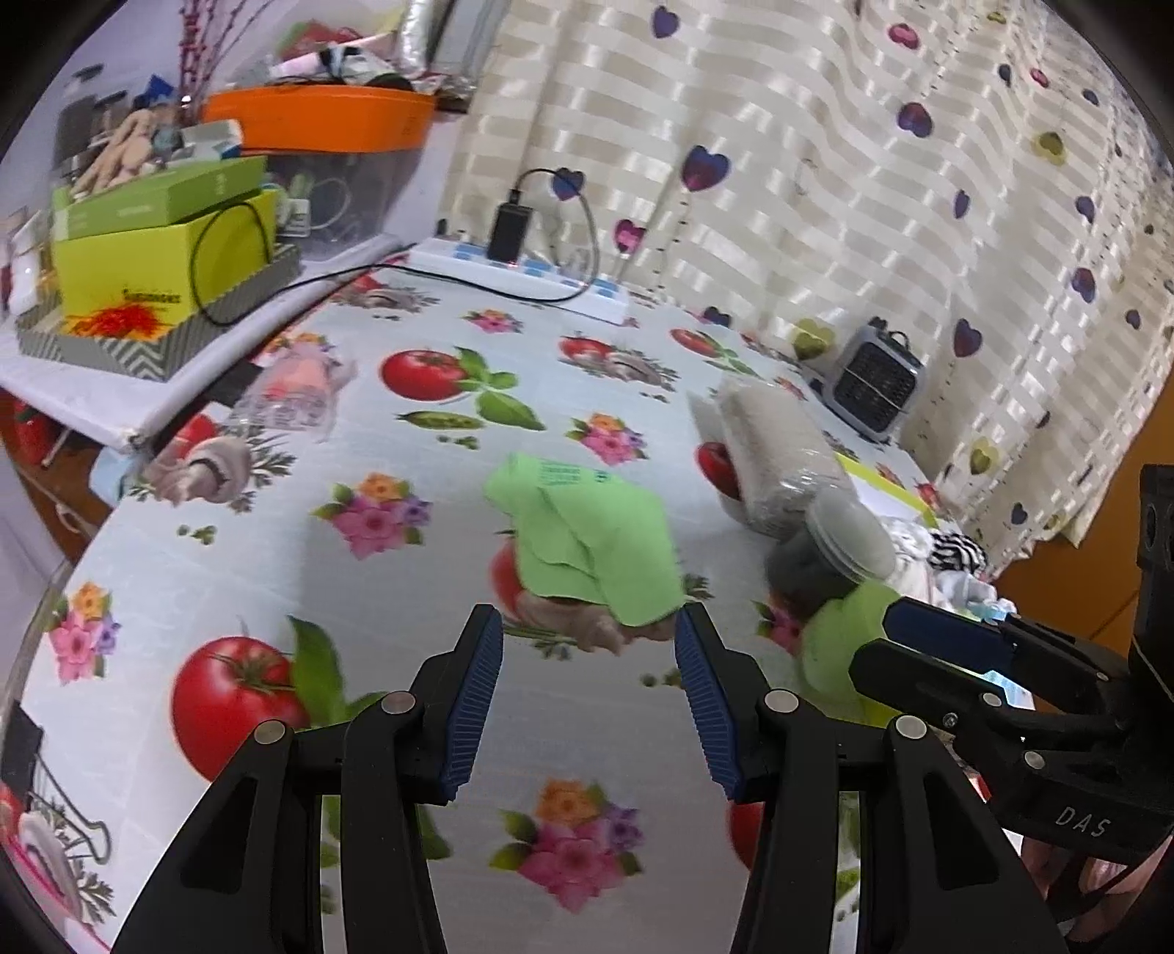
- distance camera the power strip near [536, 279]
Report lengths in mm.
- 448mm from the camera.
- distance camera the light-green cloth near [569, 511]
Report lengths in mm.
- 247mm from the camera.
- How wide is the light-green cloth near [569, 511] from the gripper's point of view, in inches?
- About 4.1in.
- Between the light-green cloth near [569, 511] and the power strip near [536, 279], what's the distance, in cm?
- My estimate is 32.0cm.
